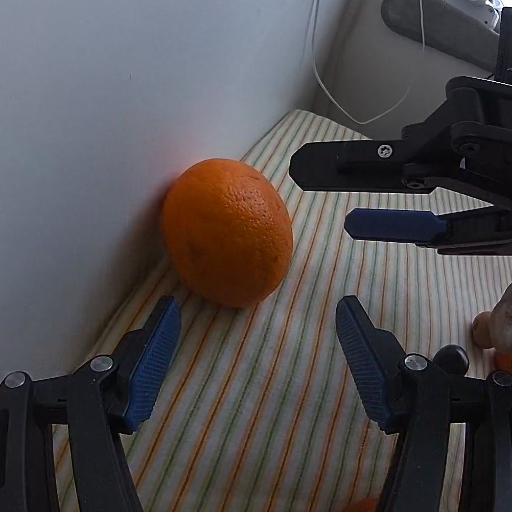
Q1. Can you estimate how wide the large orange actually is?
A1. 5.7 cm

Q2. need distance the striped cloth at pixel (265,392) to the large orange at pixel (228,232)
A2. 7.7 cm

